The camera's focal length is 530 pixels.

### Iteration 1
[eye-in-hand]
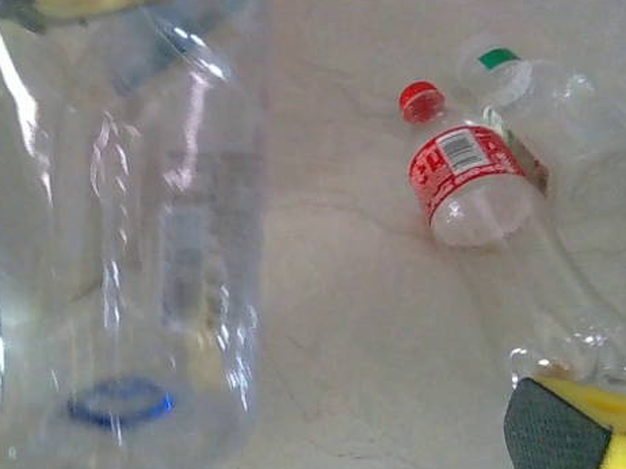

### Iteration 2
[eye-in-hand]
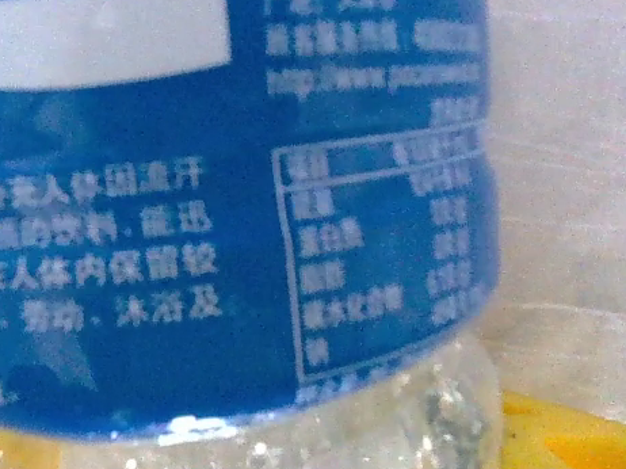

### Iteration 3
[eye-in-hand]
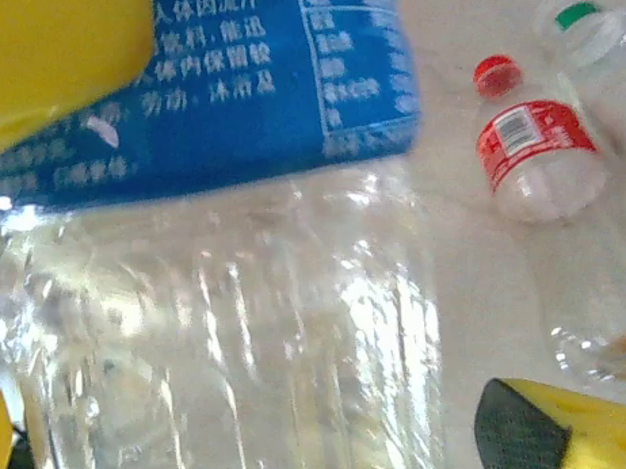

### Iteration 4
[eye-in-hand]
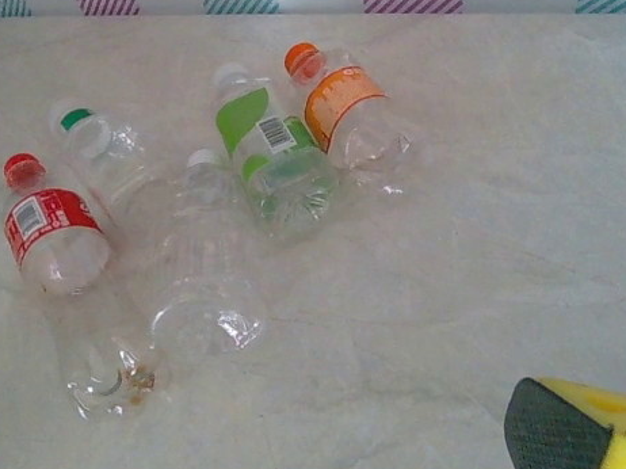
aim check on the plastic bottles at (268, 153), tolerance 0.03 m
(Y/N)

N

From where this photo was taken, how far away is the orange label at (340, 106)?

roughly 0.354 m

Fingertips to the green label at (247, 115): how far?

roughly 0.296 m

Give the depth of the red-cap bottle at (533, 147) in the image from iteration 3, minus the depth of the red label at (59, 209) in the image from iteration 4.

-0.062 m

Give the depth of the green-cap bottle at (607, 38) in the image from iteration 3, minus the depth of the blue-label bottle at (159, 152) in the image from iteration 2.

0.295 m

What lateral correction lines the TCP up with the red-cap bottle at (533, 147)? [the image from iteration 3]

0.168 m to the right

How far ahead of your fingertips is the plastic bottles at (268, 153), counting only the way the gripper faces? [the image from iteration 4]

roughly 0.257 m

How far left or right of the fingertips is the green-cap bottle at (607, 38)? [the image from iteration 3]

0.238 m to the right

